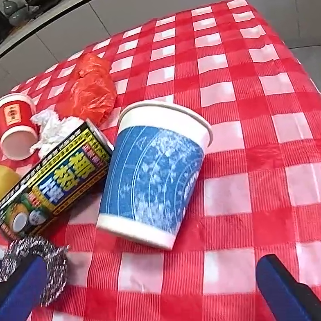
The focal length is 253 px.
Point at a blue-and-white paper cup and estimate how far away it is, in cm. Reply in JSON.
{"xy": [152, 176], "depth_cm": 14.7}
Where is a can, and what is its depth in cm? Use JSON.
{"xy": [54, 180], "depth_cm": 19.8}
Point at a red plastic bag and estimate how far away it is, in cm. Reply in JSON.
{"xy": [93, 90], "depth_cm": 25.4}
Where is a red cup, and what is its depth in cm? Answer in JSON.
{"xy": [15, 125], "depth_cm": 28.2}
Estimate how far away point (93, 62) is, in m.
0.270
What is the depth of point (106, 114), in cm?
27.8
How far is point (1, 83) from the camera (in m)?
1.693
